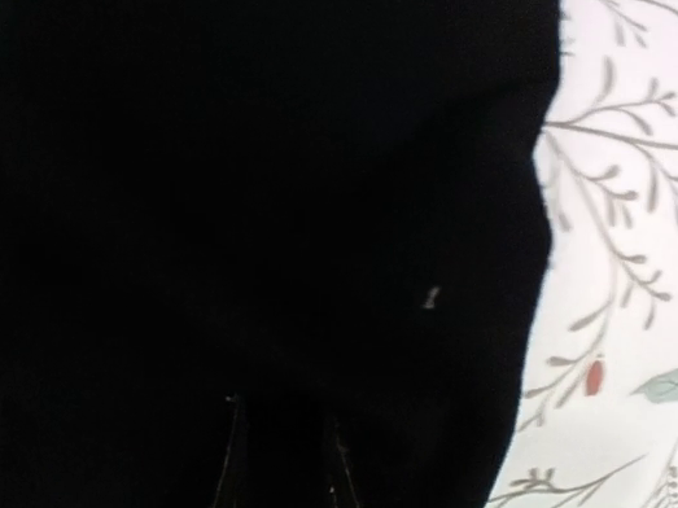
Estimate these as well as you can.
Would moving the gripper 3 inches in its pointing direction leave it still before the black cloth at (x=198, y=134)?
Nope.
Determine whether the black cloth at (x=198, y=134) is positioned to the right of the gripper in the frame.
Nope.
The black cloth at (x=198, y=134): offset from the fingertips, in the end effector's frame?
Left 0.8 inches, up 2.2 inches, forward 1.4 inches.
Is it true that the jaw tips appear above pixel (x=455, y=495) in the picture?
Yep.
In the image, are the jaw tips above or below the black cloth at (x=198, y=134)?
Below.
